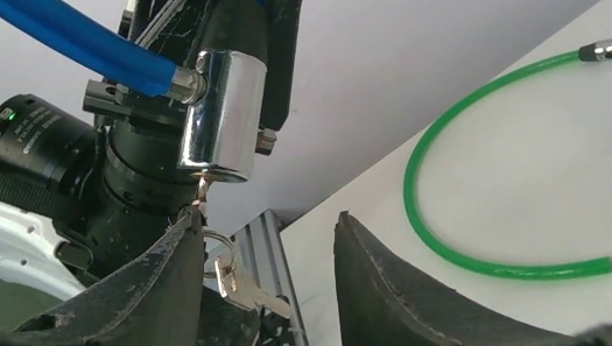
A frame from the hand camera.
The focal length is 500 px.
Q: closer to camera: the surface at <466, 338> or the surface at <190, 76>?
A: the surface at <466, 338>
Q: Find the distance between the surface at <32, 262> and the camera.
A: 41.7 centimeters
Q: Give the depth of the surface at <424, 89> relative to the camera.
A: 72.6 centimeters
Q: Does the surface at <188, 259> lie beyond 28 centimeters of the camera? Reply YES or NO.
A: NO
